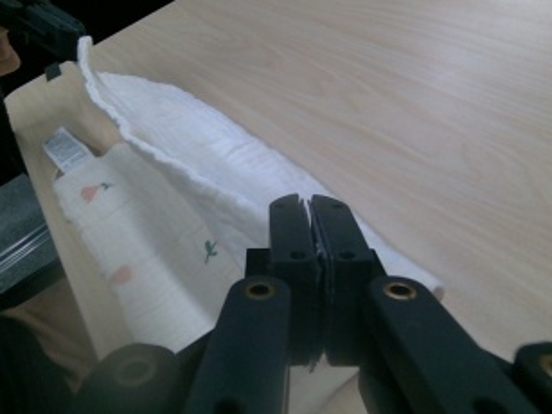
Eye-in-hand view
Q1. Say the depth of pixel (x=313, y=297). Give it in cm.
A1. Its depth is about 7.8 cm.

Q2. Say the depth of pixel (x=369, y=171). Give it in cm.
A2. Its depth is about 25.7 cm.

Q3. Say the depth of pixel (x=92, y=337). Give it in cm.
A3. Its depth is about 22.8 cm.

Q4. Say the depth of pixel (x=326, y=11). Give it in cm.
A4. Its depth is about 42.2 cm.

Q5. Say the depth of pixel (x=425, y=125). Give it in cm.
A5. Its depth is about 27.2 cm.

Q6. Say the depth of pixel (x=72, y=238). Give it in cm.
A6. Its depth is about 29.1 cm.

